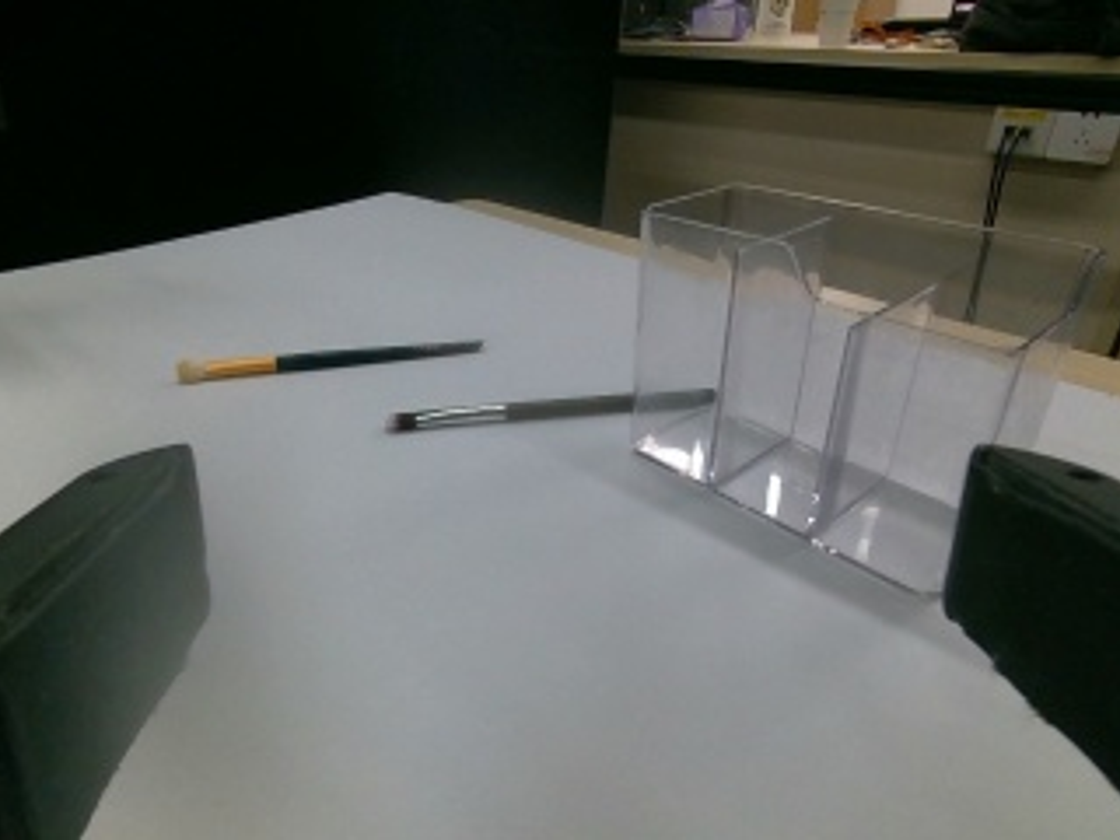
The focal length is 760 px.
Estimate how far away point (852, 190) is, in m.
1.475
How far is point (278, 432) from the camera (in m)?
0.338
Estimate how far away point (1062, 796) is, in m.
0.176
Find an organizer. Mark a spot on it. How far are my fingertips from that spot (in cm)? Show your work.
Where the fingertips would meet: pixel (562, 463), depth ≈ 11.2 cm
Organizer: pixel (866, 323), depth ≈ 21.2 cm
Ahead = object depth − fingertip depth = 21.2 − 11.2 = 10.0 cm
Right of the fingertips ≈ 9.3 cm
Down from the fingertips ≈ -3.3 cm
Straight-line distance = √(ahead² + right² + down²) = √(10.0² + 9.3² + (-3.3)²) = 14.0 cm
